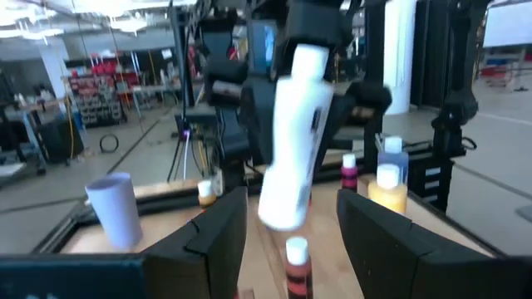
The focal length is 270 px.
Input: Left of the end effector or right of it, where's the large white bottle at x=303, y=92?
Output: right
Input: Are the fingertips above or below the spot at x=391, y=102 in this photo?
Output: below
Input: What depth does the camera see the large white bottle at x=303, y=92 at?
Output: roughly 21.5cm
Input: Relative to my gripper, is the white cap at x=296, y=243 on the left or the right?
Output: right
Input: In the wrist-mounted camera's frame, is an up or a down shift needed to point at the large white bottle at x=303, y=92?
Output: up
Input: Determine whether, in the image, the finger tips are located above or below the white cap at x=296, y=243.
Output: above
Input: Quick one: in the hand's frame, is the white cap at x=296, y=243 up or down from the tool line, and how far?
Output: down 16.1cm
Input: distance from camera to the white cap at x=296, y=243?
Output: roughly 32.7cm
